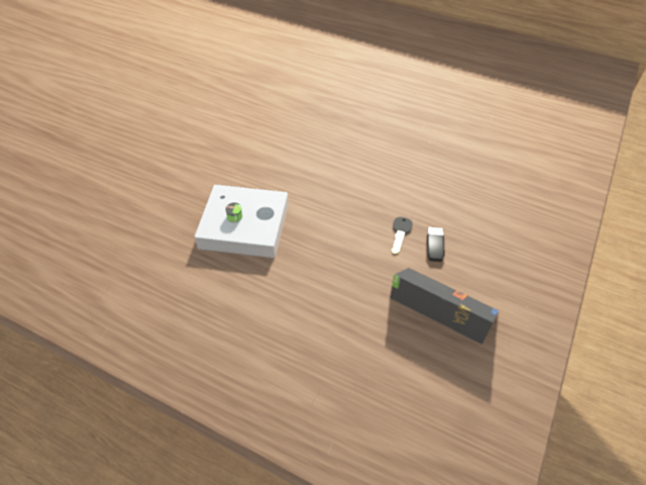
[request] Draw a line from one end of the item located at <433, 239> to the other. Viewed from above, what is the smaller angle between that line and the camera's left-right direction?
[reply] 84°.
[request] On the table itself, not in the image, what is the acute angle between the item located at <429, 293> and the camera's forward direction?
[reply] 58°.
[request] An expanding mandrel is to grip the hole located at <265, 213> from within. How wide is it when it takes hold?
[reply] 0.8 inches.
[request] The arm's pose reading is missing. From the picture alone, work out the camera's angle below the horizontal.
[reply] 52°.
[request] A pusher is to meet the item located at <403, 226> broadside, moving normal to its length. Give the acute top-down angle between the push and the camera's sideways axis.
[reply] 18°.
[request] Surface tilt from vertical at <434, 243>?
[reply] 89°.
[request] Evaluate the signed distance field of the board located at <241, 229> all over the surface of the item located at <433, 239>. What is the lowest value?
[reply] 5.9 inches.
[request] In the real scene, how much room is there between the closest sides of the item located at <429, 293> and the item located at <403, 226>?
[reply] 0.8 inches.
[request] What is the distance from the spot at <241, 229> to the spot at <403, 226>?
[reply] 6.6 inches.
